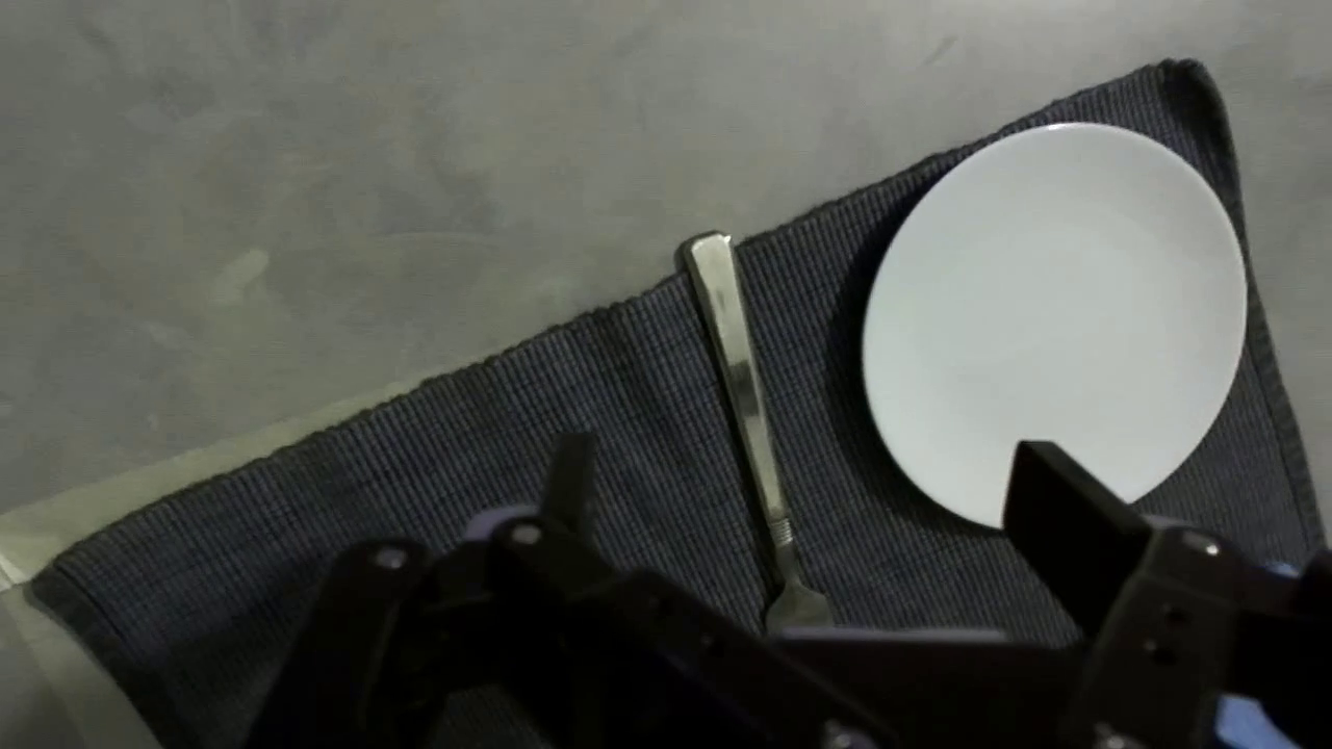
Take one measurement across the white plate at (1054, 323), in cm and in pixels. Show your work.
Physical size: about 14.2 cm
Edge pixels: (861, 357), (1247, 284)
Size in pixels = sqrt((1247 - 861)^2 + (357 - 284)^2) = 393 px
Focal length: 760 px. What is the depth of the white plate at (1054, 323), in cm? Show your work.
Depth = focal length * physical size / size in pixels = 760 * 14.2 / 393 = 27.5 cm
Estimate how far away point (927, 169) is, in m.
0.255
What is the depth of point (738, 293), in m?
0.252
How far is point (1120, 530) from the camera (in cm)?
12.5
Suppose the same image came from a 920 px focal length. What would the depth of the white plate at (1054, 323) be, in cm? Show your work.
Depth = focal length * physical size / size in pixels = 920 * 14.2 / 393 = 33.2 cm
